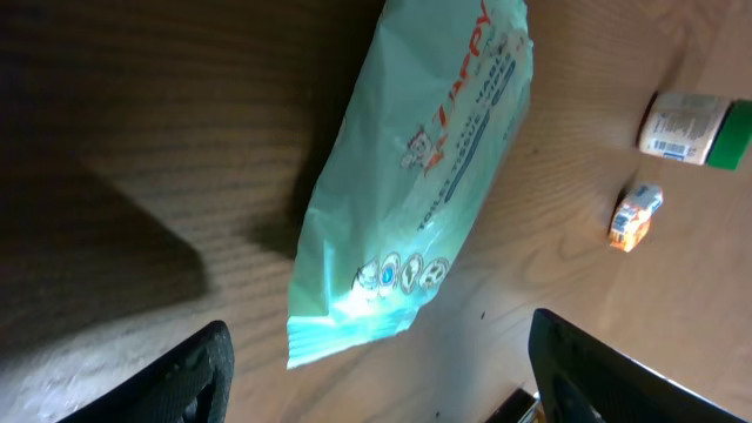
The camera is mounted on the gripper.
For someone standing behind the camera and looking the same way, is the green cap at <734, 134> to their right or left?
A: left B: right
B
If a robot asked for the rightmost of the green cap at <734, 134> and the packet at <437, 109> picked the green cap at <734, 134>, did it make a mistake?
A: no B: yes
A
